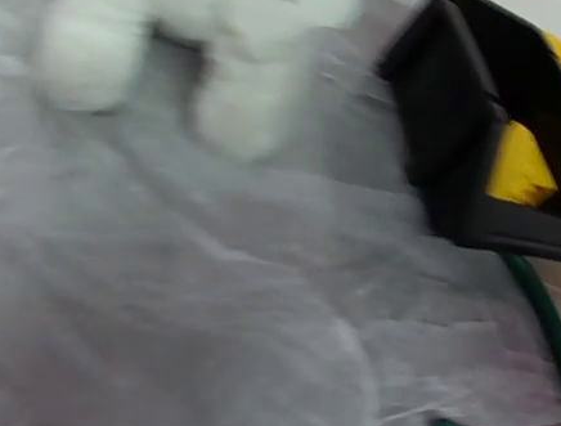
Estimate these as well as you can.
**Question:** What's the z-distance of the point at x=372, y=425 from the camera in cm?
**Answer:** 22.0

**Question:** Please compute the straight-line distance between the point at x=88, y=399 and the point at x=432, y=321. I need it in cm.
**Answer:** 17.3

**Question:** Please compute the straight-line distance between the point at x=372, y=425 and the point at x=449, y=413. I need it in cm.
**Answer:** 4.6

**Question:** is the point at x=432, y=321 nearer to camera compared to the point at x=242, y=290
**Answer:** Nope

